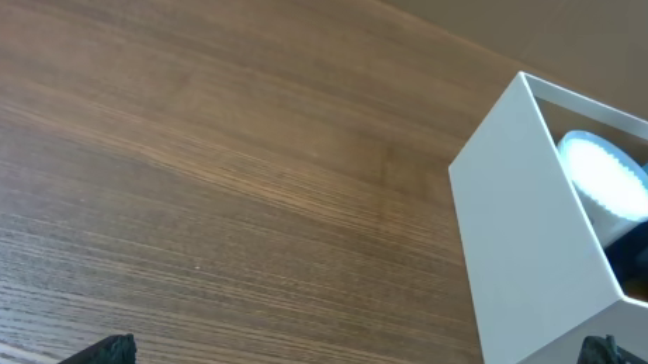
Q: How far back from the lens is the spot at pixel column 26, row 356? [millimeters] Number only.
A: 200
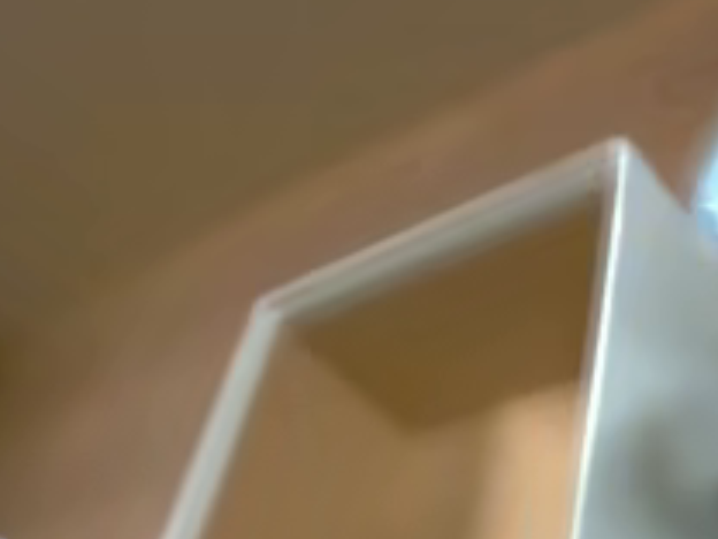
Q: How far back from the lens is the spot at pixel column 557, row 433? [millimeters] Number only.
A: 458
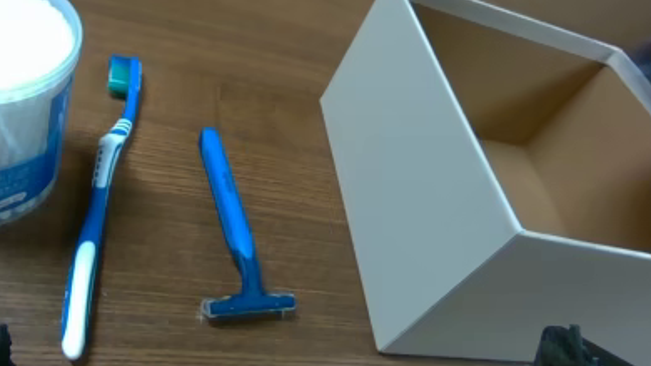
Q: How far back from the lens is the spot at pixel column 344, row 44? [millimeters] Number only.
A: 444
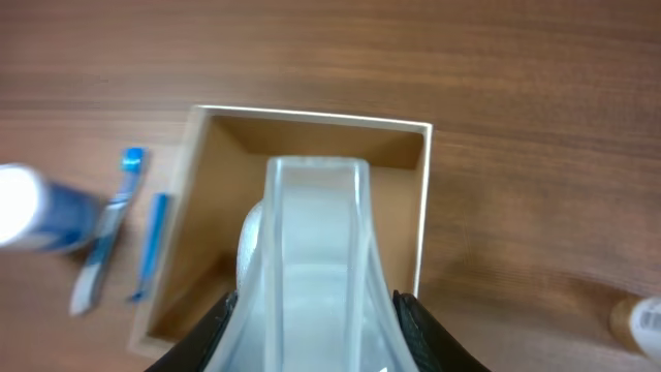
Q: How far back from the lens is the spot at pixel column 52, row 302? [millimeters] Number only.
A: 355
